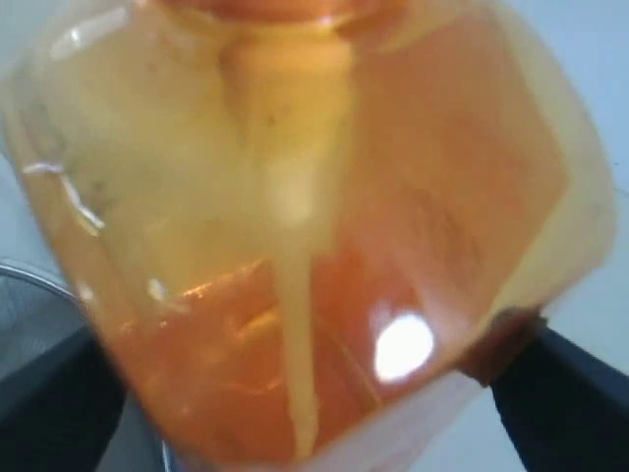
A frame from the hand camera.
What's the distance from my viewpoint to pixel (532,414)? ~76 millimetres
